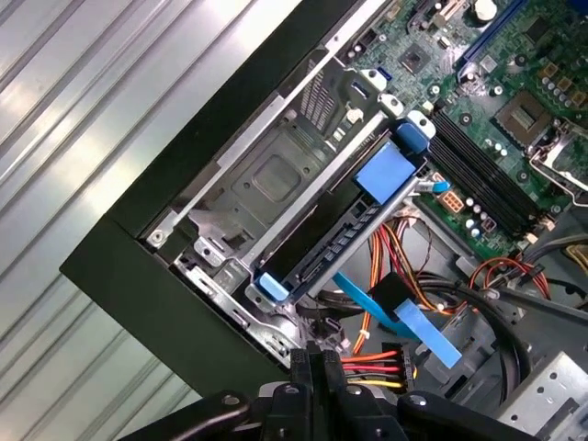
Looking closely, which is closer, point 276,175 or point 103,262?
point 103,262

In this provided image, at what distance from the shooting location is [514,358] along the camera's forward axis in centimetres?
24.3

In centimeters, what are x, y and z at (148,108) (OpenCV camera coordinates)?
(-13.7, -11.0, 34.0)

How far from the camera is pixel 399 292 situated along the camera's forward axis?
0.142 metres

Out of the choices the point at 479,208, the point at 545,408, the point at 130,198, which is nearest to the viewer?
the point at 130,198

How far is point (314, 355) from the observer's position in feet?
0.462

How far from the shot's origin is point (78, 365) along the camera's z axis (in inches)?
13.65

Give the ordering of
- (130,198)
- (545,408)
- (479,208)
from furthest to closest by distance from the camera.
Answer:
(479,208), (545,408), (130,198)

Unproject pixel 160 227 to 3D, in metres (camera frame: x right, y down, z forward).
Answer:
(-0.065, 0.001, 0.176)

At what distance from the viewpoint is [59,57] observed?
0.334m

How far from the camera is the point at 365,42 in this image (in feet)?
1.044

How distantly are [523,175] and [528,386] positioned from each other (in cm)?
21.6

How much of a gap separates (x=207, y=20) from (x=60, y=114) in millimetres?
164

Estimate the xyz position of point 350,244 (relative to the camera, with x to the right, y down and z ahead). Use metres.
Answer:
(0.031, 0.011, 0.200)

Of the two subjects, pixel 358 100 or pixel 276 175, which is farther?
pixel 276 175

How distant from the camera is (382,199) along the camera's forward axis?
18.9cm

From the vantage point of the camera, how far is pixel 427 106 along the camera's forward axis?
0.312 metres

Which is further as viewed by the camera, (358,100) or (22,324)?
(22,324)

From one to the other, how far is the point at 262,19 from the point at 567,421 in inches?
14.81

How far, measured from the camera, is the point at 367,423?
0.284 feet

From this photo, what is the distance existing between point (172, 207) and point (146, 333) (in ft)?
0.201

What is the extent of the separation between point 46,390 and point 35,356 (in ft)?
0.111

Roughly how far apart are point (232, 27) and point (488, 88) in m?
0.245
